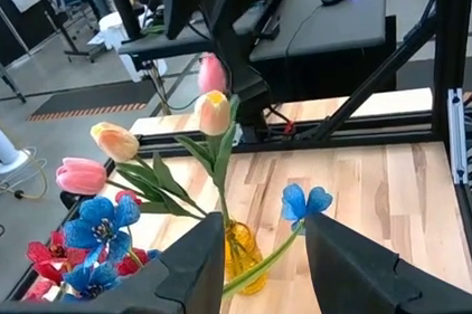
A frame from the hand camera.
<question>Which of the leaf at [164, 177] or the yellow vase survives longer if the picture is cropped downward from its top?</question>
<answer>the yellow vase</answer>
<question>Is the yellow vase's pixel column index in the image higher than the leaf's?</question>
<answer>yes</answer>
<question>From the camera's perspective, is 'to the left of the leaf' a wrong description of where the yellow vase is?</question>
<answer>yes</answer>
